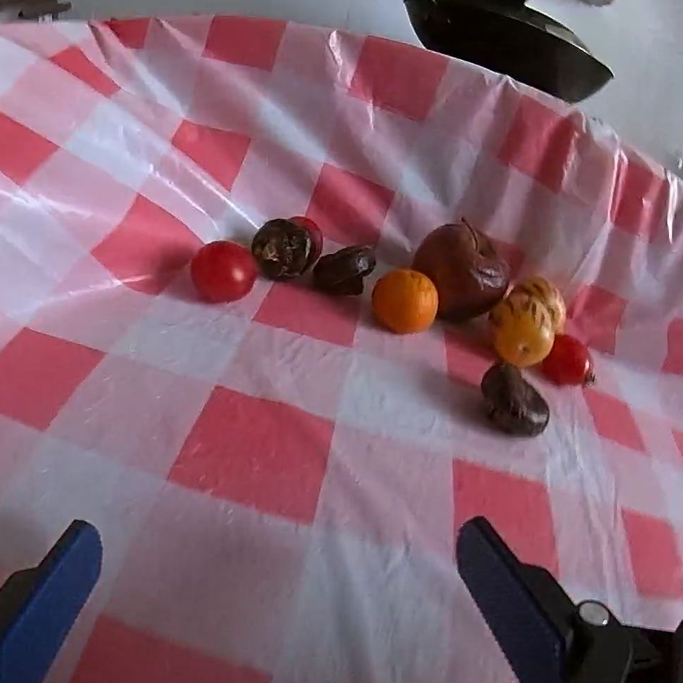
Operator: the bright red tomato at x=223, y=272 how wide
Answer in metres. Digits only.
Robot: 0.037
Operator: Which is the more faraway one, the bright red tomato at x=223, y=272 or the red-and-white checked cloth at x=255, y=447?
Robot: bright red tomato
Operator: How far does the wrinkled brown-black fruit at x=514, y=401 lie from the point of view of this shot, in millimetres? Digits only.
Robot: 190
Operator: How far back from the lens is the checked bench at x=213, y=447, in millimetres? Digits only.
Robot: 170
